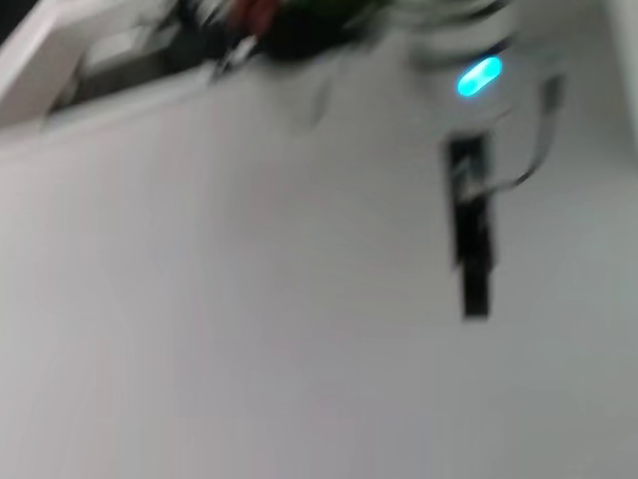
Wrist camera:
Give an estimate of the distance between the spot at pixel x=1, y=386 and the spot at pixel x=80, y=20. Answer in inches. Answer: around 19.7 in
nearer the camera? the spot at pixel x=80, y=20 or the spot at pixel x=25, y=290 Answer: the spot at pixel x=25, y=290
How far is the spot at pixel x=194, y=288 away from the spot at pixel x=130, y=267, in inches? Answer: around 2.8 in
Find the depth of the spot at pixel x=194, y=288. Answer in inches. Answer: around 20.7 in
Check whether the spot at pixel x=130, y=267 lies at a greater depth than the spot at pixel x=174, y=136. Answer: nope
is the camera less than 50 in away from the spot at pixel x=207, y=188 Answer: yep
